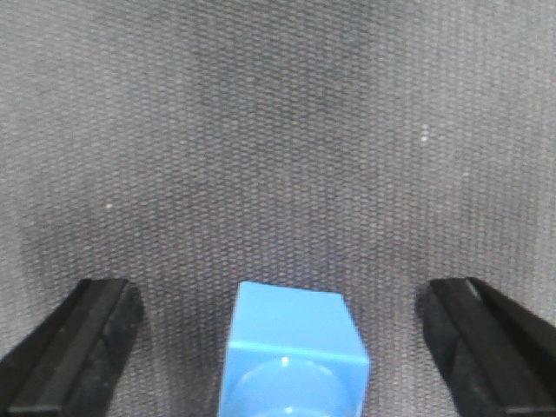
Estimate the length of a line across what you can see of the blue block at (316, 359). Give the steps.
Physical span ≈ 3.0 cm
Edge pixels: (226, 348), (369, 366)
Span in pixels = √((369 − 226)² + (366 − 348)²) = 144 px
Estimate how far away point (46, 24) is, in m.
0.125
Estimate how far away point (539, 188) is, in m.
0.125
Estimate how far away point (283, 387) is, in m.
0.083
